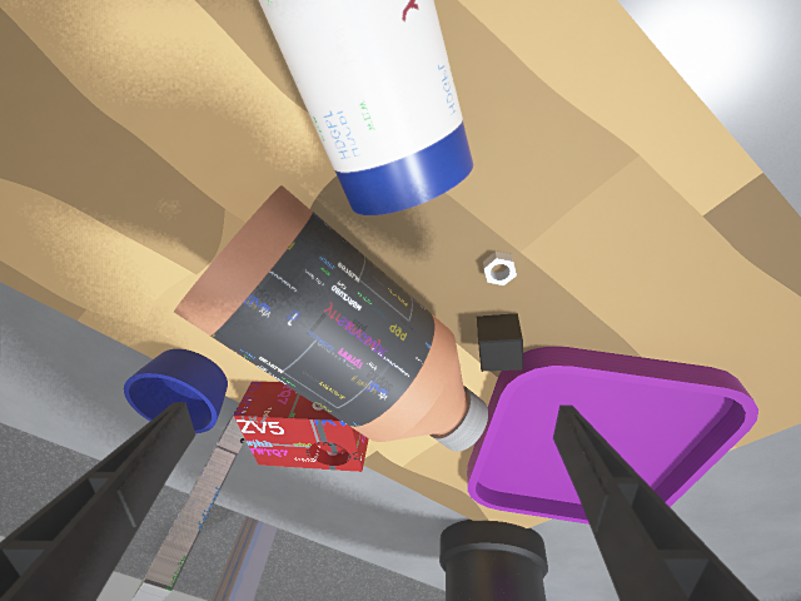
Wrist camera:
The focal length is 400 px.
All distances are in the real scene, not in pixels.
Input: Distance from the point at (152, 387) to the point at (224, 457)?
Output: 67 mm
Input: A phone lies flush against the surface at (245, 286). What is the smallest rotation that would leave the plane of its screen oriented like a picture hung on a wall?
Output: 61 deg
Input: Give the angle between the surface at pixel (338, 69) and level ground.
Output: 8 deg
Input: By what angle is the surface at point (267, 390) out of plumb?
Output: 0 deg
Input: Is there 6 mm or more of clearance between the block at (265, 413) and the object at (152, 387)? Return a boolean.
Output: true
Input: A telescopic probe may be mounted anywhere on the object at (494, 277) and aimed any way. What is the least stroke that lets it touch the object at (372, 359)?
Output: 28 mm
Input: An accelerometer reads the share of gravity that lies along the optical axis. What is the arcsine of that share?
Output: 53 deg
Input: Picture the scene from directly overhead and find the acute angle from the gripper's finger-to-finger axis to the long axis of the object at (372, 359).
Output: 44 deg
